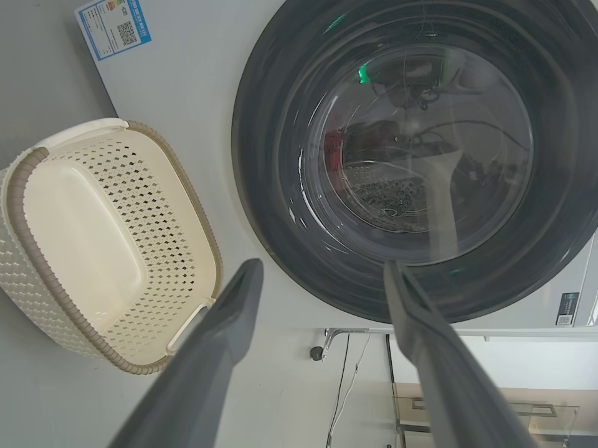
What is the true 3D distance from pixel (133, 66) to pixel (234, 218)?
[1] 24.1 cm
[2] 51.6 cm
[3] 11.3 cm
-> [1] 24.1 cm
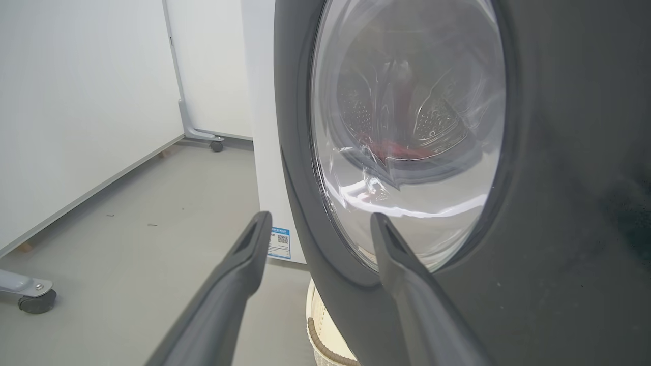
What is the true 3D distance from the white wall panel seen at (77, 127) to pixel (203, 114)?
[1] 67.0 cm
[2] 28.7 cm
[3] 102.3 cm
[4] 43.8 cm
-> [4] 43.8 cm
